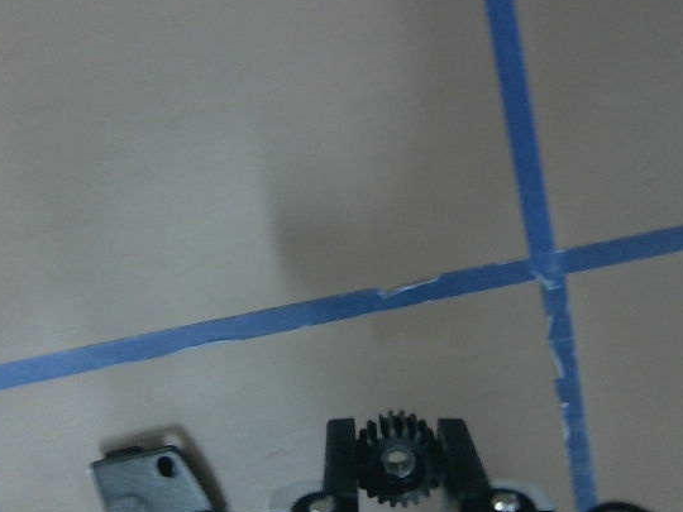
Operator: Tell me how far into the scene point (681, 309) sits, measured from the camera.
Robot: Point (681, 309) sits about 22 centimeters away.
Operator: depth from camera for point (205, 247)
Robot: I'd say 21 centimeters.
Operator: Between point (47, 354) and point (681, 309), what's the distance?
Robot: Straight line: 24 centimeters.
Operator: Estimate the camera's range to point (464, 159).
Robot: About 21 centimeters.
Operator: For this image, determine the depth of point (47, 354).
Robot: Its depth is about 22 centimeters.
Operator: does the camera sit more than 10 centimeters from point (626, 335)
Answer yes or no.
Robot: yes
